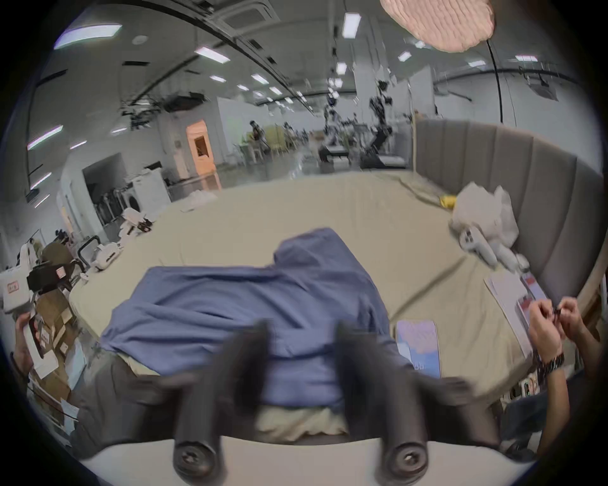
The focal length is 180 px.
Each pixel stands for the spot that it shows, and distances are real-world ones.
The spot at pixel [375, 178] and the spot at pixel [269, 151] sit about 6.63 m from each other.
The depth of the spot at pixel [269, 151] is 6.38 m.
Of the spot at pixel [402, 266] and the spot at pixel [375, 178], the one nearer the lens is the spot at pixel [402, 266].
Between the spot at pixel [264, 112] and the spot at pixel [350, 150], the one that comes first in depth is the spot at pixel [350, 150].
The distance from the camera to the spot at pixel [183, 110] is 4.71 m.
